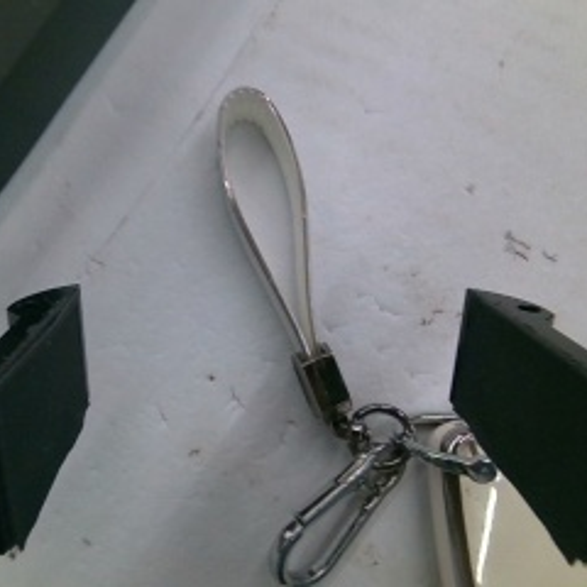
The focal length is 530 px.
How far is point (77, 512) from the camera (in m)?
0.143
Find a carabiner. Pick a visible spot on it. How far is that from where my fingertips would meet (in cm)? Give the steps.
Where the fingertips would meet: pixel (263, 328), depth ≈ 11.4 cm
Carabiner: pixel (375, 470), depth ≈ 13.8 cm
Forward = object depth - fingertip depth = 13.8 - 11.4 = 2.4 cm
Right of the fingertips ≈ 3.2 cm
Down from the fingertips ≈ 3.9 cm
Total distance = √(forward² + right² + down²) = √(2.4² + 3.2² + 3.9²) = 5.6 cm
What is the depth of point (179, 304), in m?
0.152
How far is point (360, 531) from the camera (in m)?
0.141
